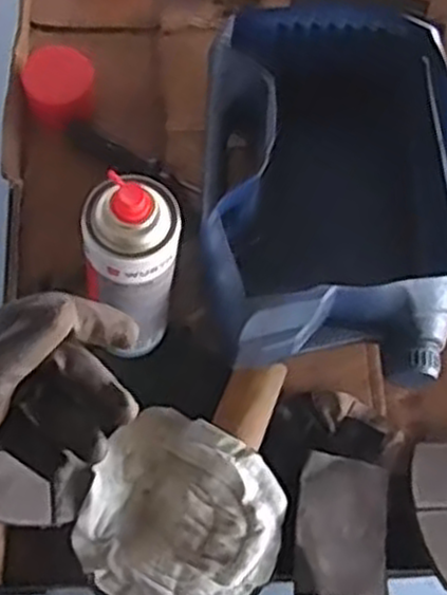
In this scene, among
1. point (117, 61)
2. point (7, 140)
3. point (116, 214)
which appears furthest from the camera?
point (117, 61)

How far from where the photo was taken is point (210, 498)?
0.62 m

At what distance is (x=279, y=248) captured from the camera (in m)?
0.70

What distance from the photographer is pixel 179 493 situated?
638 millimetres

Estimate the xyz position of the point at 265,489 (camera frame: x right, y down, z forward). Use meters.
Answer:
(0.033, 0.149, 0.626)

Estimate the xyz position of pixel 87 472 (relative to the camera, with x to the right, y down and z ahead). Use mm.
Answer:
(-105, 135, 617)

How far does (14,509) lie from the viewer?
1.963 feet

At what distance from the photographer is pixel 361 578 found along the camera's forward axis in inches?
23.44

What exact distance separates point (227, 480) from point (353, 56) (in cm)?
39.0

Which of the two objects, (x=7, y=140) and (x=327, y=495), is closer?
(x=327, y=495)

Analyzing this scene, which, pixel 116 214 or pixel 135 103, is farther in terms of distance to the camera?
pixel 135 103

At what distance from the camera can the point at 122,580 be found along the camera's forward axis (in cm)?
60.1

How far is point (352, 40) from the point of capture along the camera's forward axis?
720mm

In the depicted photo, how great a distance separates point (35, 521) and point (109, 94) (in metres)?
0.41

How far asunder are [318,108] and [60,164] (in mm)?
243

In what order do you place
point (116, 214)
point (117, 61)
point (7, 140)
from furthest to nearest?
point (117, 61) → point (7, 140) → point (116, 214)

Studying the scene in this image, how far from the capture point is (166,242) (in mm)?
526

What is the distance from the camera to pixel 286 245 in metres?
0.70

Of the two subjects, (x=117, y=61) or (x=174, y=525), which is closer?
(x=174, y=525)

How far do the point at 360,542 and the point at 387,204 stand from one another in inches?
11.35

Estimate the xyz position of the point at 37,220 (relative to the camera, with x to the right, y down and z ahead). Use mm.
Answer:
(-173, -72, 738)

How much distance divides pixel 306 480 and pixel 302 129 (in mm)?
309

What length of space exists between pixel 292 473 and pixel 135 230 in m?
0.25
